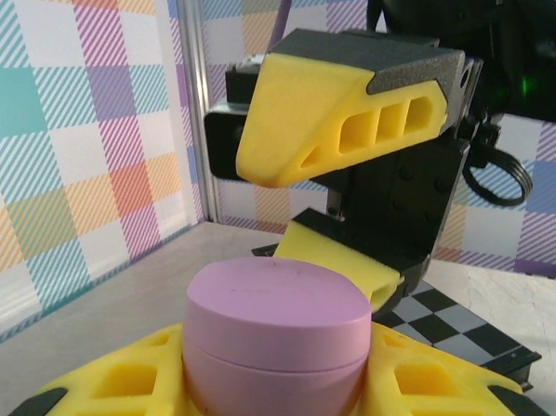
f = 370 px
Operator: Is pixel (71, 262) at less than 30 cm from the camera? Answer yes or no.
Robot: no
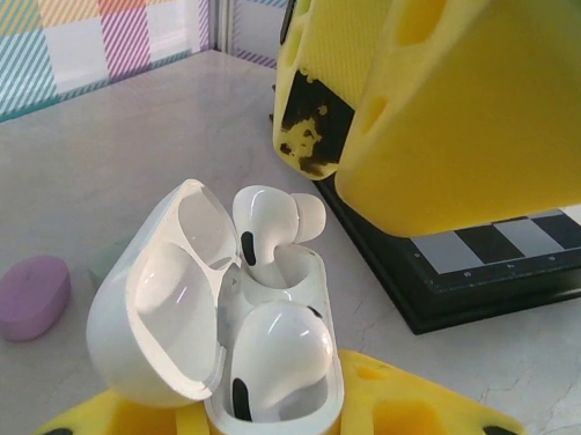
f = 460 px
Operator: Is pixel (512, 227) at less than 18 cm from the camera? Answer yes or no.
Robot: no
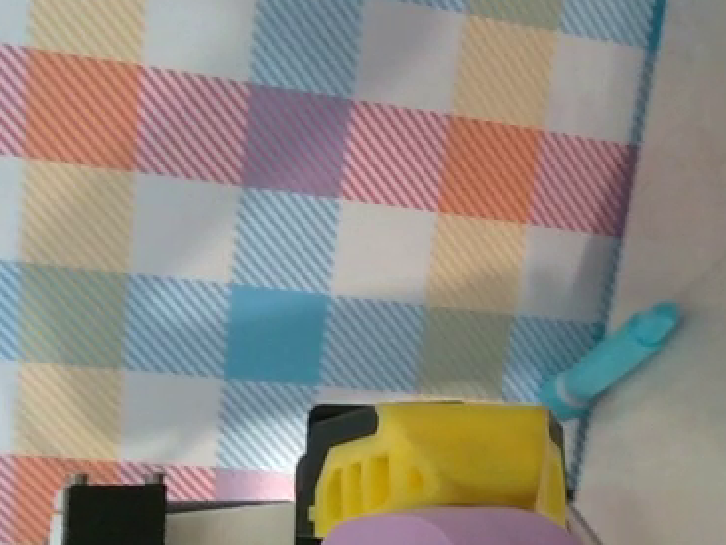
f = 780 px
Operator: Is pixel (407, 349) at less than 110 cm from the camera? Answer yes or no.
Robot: yes
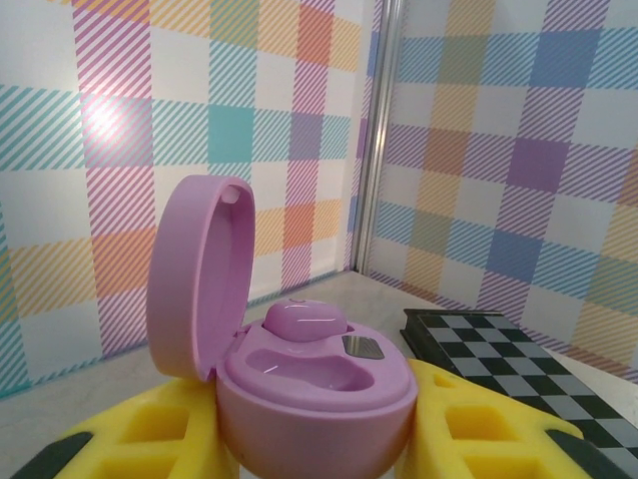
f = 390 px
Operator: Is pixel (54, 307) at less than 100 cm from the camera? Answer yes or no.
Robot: yes
